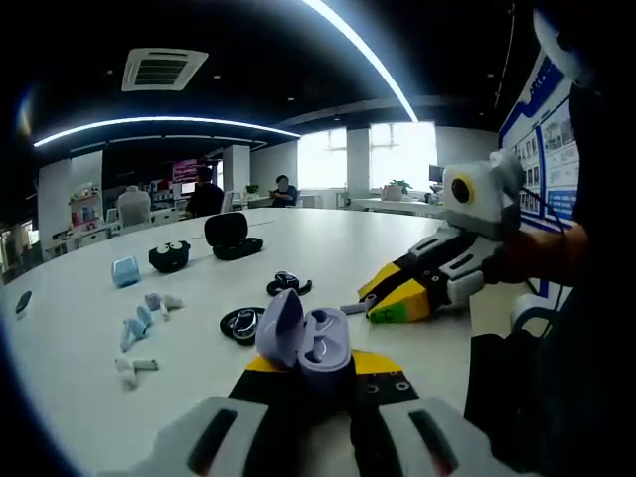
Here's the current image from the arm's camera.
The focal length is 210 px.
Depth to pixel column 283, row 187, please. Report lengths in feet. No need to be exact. Looking through the camera, pixel column 283, row 187 is about 12 feet away.
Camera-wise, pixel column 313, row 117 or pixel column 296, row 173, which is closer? Comparing how far pixel column 313, row 117 and pixel column 296, row 173 are from the camera, the nearer is pixel column 313, row 117.
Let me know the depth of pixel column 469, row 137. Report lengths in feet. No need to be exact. Pixel column 469, row 137 is at a depth of 10 feet.
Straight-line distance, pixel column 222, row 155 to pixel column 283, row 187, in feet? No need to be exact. The real-world distance between pixel column 222, row 155 and pixel column 283, row 187 is approximately 13 feet.
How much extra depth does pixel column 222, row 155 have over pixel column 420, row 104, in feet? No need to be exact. The additional distance from the camera to pixel column 222, row 155, beyond pixel column 420, row 104, is 9 feet.
